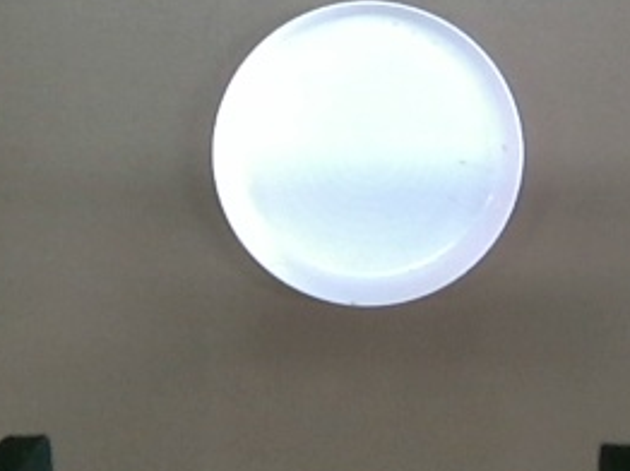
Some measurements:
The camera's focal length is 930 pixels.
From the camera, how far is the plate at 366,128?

About 0.572m

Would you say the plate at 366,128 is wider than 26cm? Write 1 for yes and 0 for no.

0

